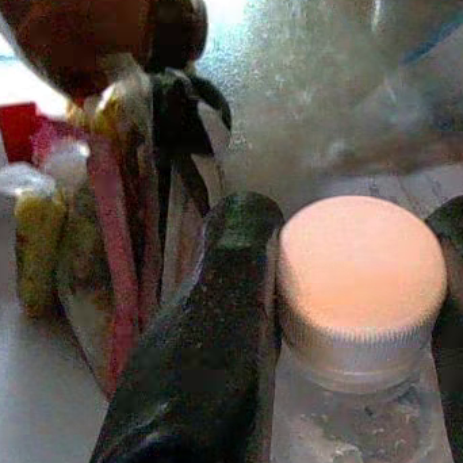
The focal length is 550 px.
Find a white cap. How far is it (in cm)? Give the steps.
Location: (360, 263)
Opposite edges: (362, 196), (362, 391)
Size in pixels = 391 - 196 = 195 px
Physical size ≈ 3.2 cm
Distance from the camera = focal length × physical size / size in pixels = 550 × 3.2 / 195 = 9.0 cm
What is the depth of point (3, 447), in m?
0.31
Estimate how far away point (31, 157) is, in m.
0.44
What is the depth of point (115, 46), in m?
0.32
